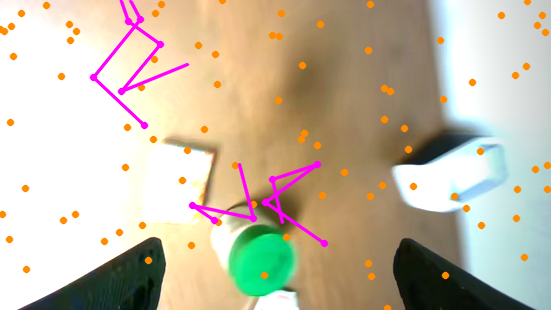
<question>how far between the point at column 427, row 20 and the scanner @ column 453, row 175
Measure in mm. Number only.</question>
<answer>234</answer>
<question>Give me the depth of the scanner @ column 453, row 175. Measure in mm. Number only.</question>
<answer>396</answer>
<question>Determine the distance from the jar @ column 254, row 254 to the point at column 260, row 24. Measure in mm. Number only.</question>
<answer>245</answer>
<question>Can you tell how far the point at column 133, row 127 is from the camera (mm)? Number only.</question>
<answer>276</answer>
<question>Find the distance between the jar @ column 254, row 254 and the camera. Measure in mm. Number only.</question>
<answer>265</answer>
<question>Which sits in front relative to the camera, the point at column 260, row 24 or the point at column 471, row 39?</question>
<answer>point at column 260, row 24</answer>
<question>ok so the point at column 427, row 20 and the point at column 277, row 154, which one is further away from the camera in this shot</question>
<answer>point at column 427, row 20</answer>
